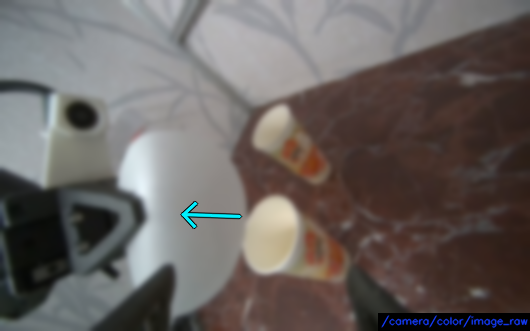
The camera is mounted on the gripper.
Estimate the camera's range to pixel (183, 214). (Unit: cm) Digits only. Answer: 12.3
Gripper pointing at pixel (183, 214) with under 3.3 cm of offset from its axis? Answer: no
